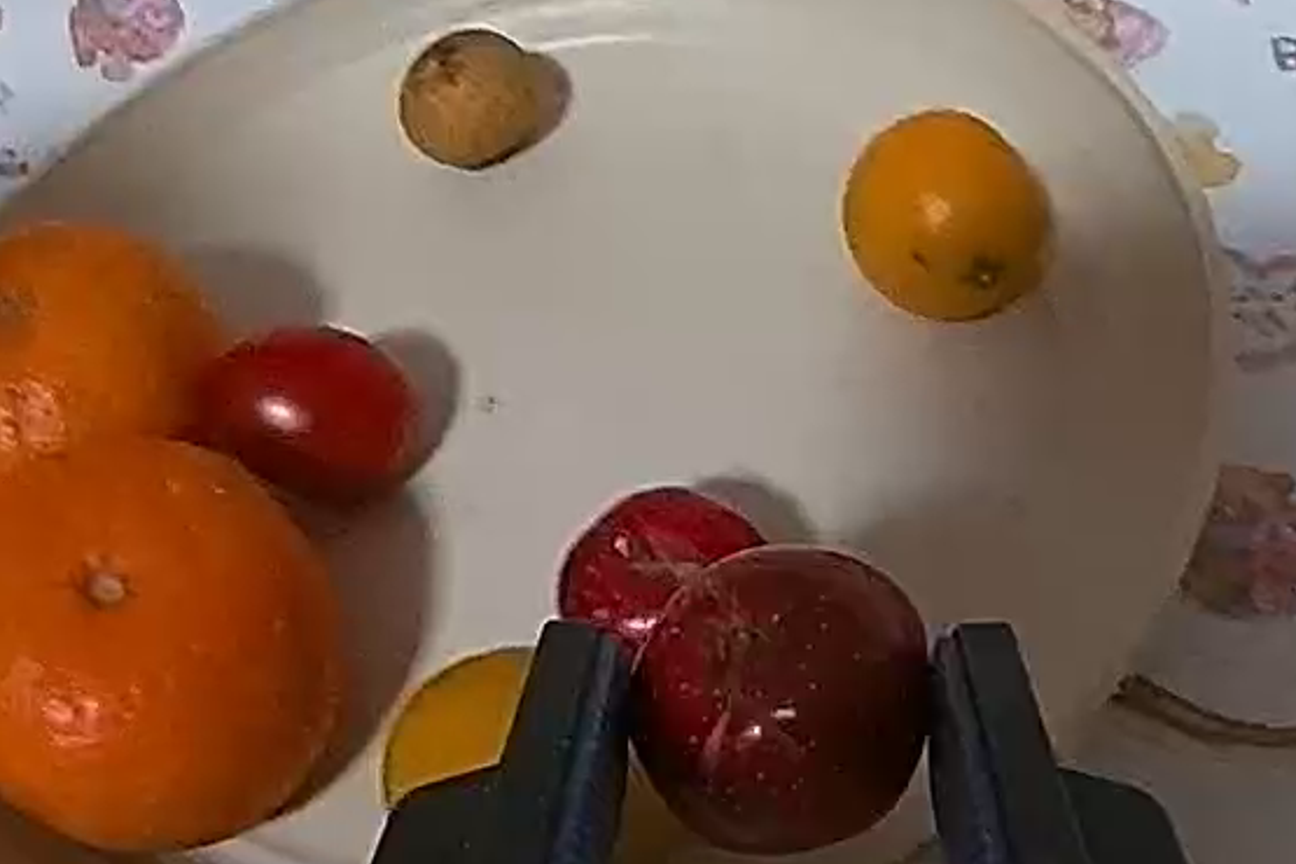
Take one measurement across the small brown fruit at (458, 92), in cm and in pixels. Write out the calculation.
Physical size ≈ 2.5 cm
Opposite edges: (410, 68), (543, 135)
Apparent size = √((543 − 410)² + (135 − 68)²) = 149 px
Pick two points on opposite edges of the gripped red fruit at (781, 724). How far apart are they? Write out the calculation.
Physical size ≈ 2.6 cm
Opposite edges: (781, 545), (781, 853)
Apparent size = 853 − 545 = 308 px
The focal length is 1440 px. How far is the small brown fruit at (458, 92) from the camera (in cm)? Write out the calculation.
Depth = focal length × physical size / apparent size = 1440 × 2.5 / 149 = 24.2 cm
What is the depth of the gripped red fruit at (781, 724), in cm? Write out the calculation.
Depth = focal length × physical size / apparent size = 1440 × 2.6 / 308 = 12.2 cm
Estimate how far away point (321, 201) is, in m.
0.239
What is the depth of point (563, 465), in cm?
19.5
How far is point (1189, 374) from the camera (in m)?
0.163
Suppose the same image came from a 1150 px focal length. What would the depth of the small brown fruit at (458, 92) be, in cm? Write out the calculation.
Depth = focal length × physical size / apparent size = 1150 × 2.5 / 149 = 19.3 cm
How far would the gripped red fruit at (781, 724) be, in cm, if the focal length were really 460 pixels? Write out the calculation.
Depth = focal length × physical size / apparent size = 460 × 2.6 / 308 = 3.9 cm
